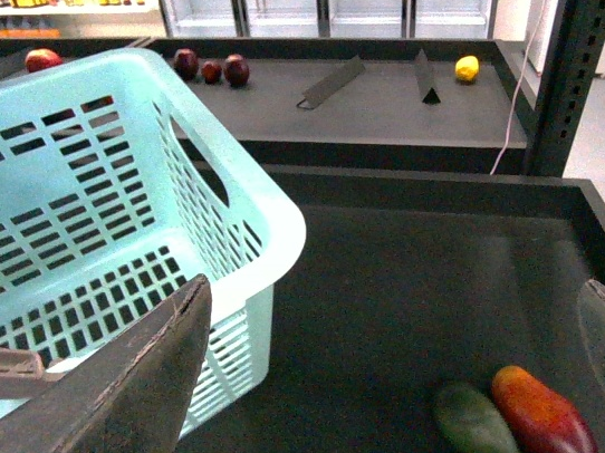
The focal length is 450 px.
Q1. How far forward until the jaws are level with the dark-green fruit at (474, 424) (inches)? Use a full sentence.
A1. The forward offset of the dark-green fruit at (474, 424) from the gripper's fingertips along the approach axis is 7.6 inches.

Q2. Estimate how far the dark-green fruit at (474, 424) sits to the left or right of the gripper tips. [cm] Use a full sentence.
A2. The lateral offset of the dark-green fruit at (474, 424) from the gripper fingertips is 11.0 centimeters right.

